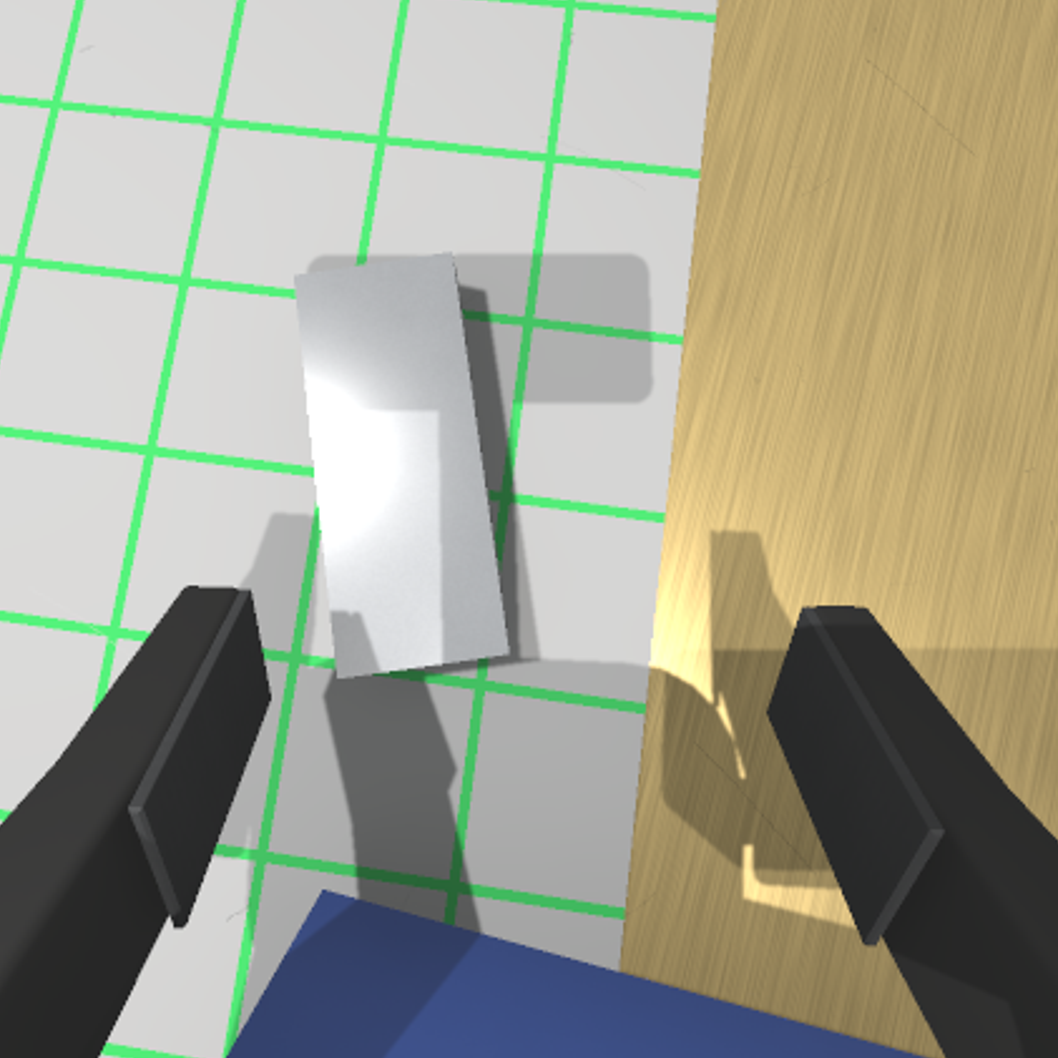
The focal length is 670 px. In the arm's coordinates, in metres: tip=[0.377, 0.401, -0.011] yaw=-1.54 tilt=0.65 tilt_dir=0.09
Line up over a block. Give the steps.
Block: at (398, 468)
Going straight down, the gripper lands at: (521, 628)
Error right in the picture: about -0.025 m
Error up in the picture: about 0.031 m
Picture right, in the arm's axes = (cos(yaw), sin(yaw)) = (cos(-1.54), sin(-1.54)) = (0.031, -1.000)
Picture up, in the arm's axes = (-sin(yaw), cos(yaw)) = (1.000, 0.031)
Move = error right * picture right + error up * picture up = -0.025 * (0.031, -1.000) + 0.031 * (1.000, 0.031) = (0.030, 0.026) m
New position = tip + move = (0.377, 0.401) + (0.030, 0.026) = (0.407, 0.427) m
Distance to move = sqrt(0.030^2 + 0.026^2) = 0.040 m
Lined up already (within 0.02 m)? 0.040 >= 0.02, so no
